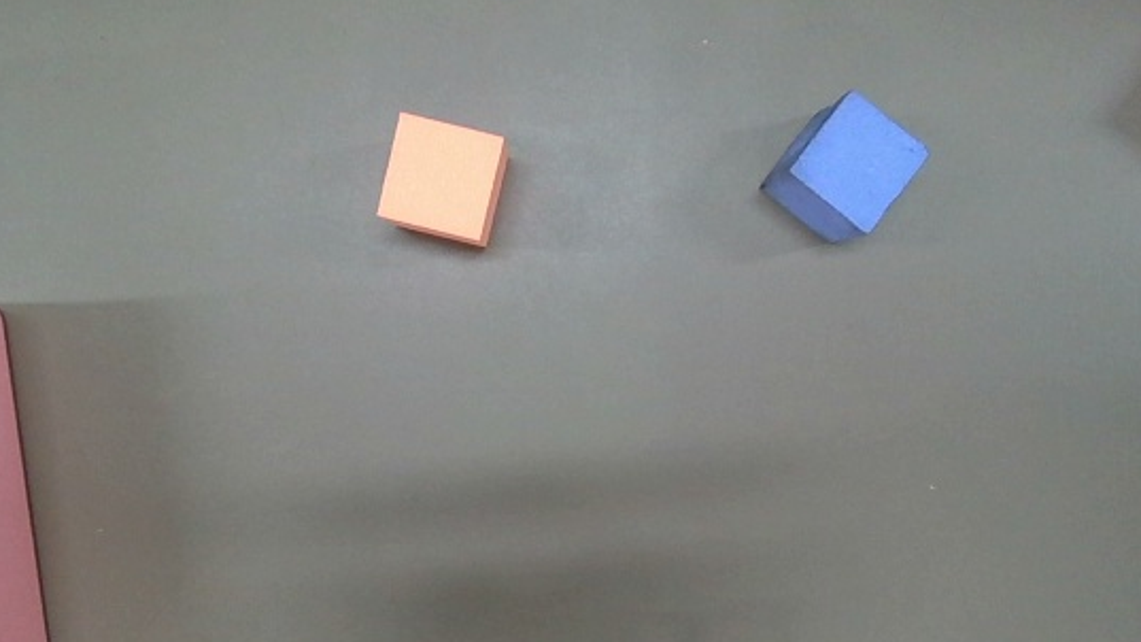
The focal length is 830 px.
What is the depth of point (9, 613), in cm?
49.1
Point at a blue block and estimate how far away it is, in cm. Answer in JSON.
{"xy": [855, 160], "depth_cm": 45.6}
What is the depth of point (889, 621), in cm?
54.8
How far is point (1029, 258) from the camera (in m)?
0.53
